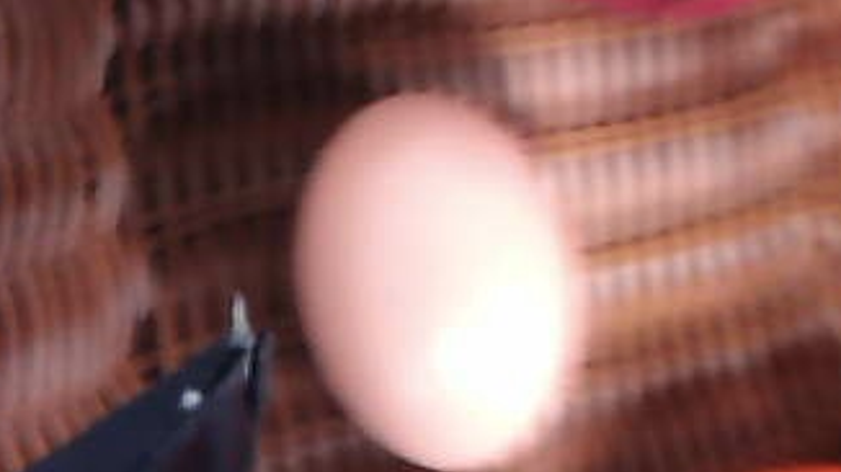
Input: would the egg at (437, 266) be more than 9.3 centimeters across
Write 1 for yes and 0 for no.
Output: 0
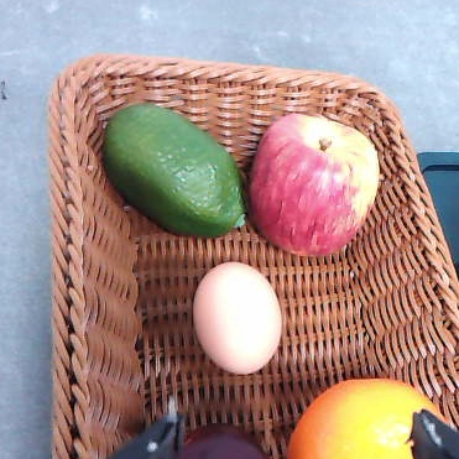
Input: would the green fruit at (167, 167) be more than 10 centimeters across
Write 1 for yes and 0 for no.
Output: 0
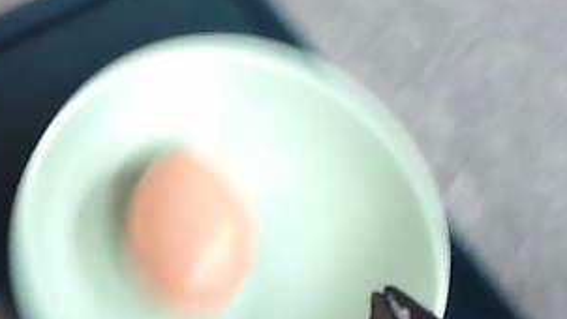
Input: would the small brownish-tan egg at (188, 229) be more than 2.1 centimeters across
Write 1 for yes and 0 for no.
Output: 1
